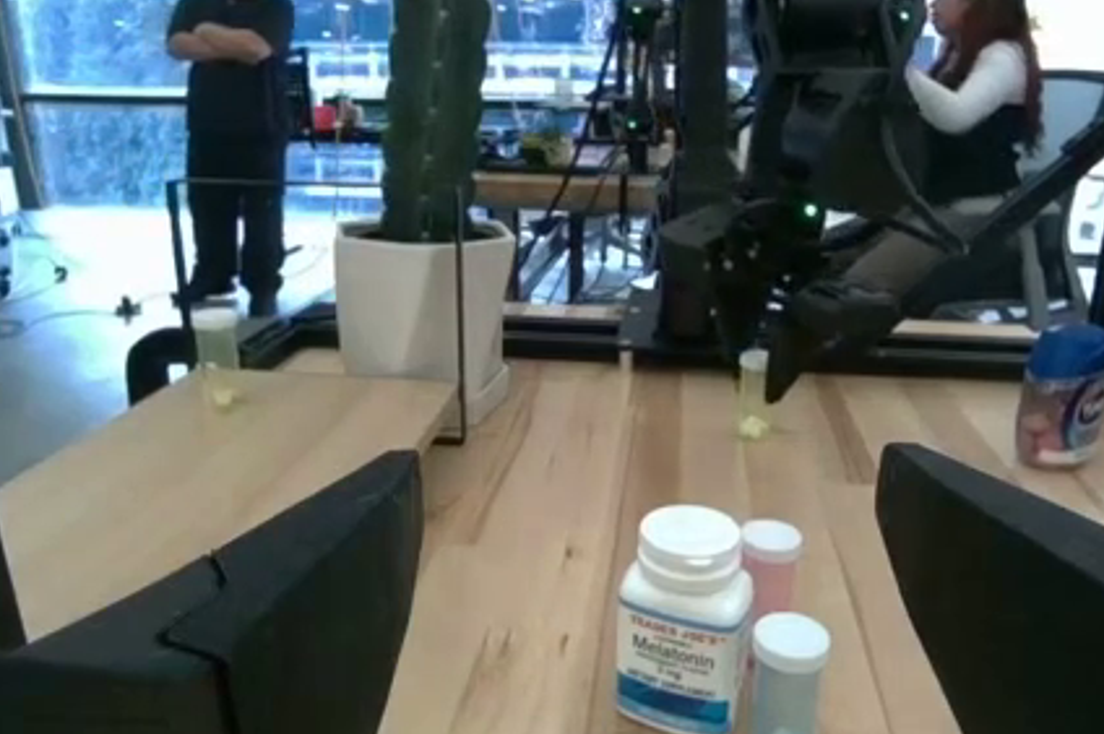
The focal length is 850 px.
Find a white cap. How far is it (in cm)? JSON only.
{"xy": [787, 638], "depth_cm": 29.7}
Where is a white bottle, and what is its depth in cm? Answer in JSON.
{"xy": [683, 594], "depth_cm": 31.6}
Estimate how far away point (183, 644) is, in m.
0.06
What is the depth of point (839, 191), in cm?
45.2
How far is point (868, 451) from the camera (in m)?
0.59
